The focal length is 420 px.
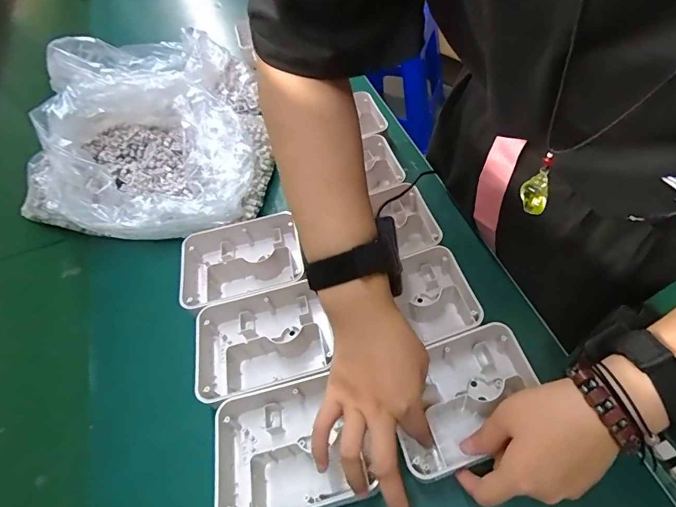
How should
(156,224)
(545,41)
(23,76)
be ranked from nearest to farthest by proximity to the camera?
(545,41), (156,224), (23,76)

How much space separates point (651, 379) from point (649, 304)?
5.29 inches

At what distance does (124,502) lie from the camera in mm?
403

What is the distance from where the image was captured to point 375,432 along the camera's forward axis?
301mm

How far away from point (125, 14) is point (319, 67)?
0.862 meters

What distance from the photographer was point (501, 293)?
0.439 m

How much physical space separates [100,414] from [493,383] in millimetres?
374

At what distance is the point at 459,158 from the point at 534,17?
0.262 meters

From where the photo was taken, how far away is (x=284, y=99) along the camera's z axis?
30.3cm

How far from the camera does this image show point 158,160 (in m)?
0.602

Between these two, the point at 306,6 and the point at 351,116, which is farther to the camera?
the point at 351,116

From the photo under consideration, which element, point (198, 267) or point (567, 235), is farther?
point (198, 267)

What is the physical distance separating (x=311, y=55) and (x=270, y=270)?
0.250 m

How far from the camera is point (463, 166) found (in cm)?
43.8

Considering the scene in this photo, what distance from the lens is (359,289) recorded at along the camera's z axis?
0.309 metres

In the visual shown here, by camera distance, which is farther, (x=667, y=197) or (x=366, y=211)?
(x=366, y=211)

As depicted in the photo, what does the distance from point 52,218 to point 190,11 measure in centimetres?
67.2

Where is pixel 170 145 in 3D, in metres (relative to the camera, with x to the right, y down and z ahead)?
(-0.226, -0.151, 0.609)

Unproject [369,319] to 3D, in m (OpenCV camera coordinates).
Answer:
(0.025, 0.048, 0.309)

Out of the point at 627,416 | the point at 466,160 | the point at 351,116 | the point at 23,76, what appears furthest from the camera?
the point at 23,76

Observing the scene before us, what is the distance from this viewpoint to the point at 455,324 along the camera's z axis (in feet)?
1.378

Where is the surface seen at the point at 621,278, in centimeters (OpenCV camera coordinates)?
(24.4, 2.1, 33.5)

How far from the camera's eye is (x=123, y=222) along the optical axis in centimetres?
50.1
